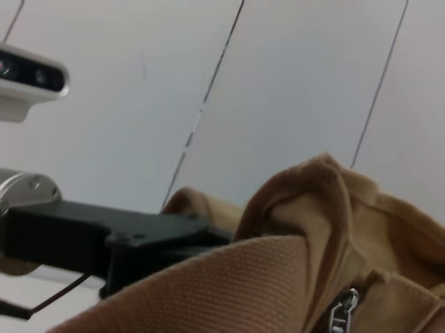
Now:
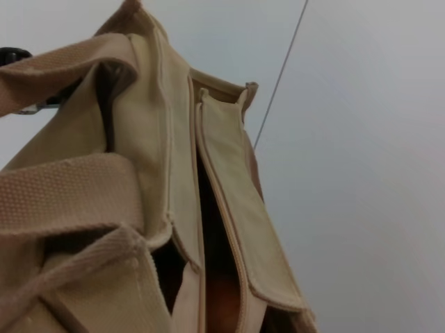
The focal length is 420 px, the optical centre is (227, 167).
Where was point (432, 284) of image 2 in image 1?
out of view
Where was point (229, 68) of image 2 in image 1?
[294, 155]
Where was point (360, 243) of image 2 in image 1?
out of view
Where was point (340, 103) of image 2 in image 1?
[414, 191]
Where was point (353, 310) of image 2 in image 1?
out of view
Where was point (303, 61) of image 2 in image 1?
[370, 149]
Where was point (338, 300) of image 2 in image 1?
out of view
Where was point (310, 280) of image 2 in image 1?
out of view
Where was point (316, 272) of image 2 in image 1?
out of view
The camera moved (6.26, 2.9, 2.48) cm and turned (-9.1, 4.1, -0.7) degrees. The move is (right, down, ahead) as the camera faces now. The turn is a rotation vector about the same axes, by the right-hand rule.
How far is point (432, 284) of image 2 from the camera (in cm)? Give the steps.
Same point in image 1: out of view, so can't triangulate
Depth by eye ≈ 49.9 cm
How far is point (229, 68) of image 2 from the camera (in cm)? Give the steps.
Same point in image 1: (294, 155)
Lens distortion: small
With the camera's turn undone = (294, 155) rotated by (9.1, -4.1, 0.7) degrees = (265, 88)
Shift in x = 265 - 229 = 36 px
Pixels from centre = 265 - 227 = 38 px
Depth = (focal length · move right - pixels from centre · move ahead) / shift = (420 · 6.26 - 38 · 2.48) / 36 = (2629.2 - 94.24) / 36 = 2534.96 / 36 = 70.4 cm
